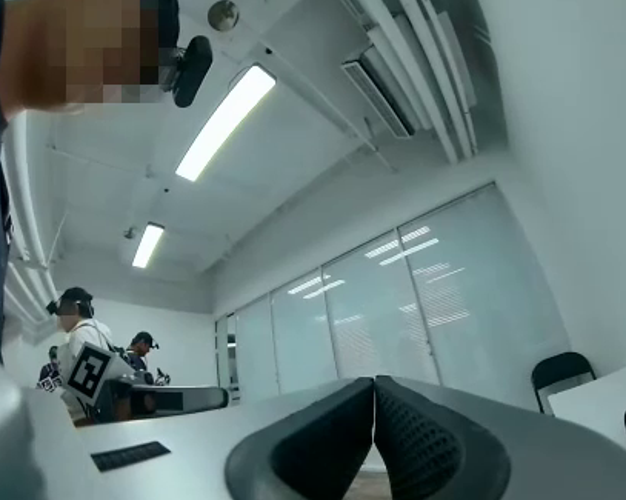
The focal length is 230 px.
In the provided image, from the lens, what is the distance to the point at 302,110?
7.369 feet

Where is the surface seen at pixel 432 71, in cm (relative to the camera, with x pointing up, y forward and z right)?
(131.1, 128.9, 77.3)

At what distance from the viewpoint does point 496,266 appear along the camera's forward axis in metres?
1.541

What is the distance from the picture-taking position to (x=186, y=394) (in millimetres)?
215

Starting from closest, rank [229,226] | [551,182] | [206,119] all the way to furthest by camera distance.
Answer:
1. [551,182]
2. [206,119]
3. [229,226]

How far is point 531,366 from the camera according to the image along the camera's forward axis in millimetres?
1130

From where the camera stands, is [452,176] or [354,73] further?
[452,176]

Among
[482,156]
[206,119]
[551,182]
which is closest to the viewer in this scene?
[551,182]

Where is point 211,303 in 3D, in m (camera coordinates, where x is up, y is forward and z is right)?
(-1.134, 5.040, -2.238)

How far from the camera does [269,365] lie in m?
3.307

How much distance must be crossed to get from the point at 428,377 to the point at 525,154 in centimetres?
215.2

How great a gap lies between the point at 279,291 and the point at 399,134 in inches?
103.63

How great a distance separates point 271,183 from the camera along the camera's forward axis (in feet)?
10.325

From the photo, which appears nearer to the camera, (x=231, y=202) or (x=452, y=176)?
(x=452, y=176)

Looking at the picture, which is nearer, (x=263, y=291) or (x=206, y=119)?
(x=206, y=119)

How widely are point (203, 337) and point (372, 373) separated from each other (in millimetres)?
3818

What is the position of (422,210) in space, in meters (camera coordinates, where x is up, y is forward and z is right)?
(0.426, 2.173, 1.095)

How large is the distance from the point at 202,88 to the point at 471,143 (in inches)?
101.66

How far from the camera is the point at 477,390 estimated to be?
1.383m

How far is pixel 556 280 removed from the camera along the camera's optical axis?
3.753 ft

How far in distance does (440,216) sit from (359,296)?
121.8cm

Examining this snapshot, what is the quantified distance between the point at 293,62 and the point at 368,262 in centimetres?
210.4

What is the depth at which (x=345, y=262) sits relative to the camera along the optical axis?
2734 mm
